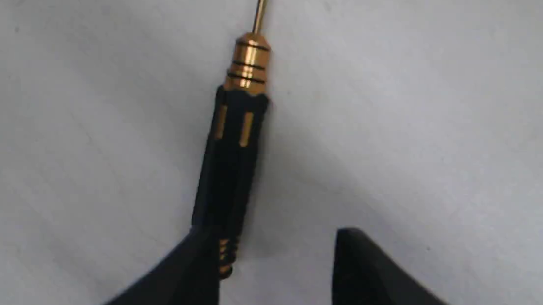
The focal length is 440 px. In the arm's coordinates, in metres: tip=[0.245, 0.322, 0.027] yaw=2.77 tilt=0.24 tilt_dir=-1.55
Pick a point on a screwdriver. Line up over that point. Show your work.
Screwdriver: at (233, 154)
Where the gripper would land: (284, 216)
Gap right in the image ≈ -0.016 m
Gap up in the image ≈ 0.025 m
Image right, in the arm's axes = (cos(yaw), sin(yaw)) = (cos(2.77), sin(2.77)) = (-0.932, 0.363)
Image up, in the arm's axes = (-sin(yaw), cos(yaw)) = (-0.363, -0.932)
Move = gap right · image right + gap up · image up = -0.016 · (-0.932, 0.363) + 0.025 · (-0.363, -0.932) = (0.006, -0.029) m
New position = tip + move = (0.245, 0.322) + (0.006, -0.029) = (0.251, 0.293) m
Length of the move = √(0.006² + (-0.029)²) = 0.030 m
Lined up before the move (within 0.02 m)? 0.030 ≥ 0.02, so no
